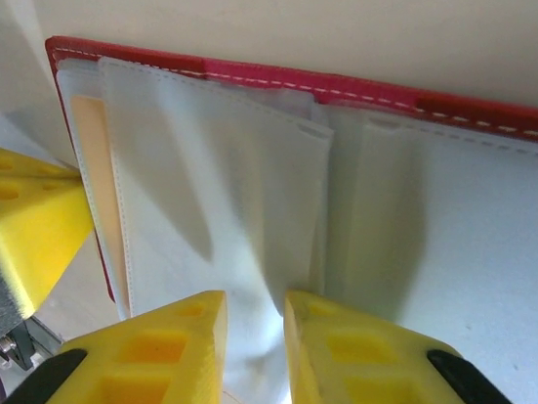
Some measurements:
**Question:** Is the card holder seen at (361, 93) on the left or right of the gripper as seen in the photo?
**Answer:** Right, I think.

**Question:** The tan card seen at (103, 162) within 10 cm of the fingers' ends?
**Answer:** yes

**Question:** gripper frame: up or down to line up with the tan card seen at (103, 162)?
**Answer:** Move the gripper up.

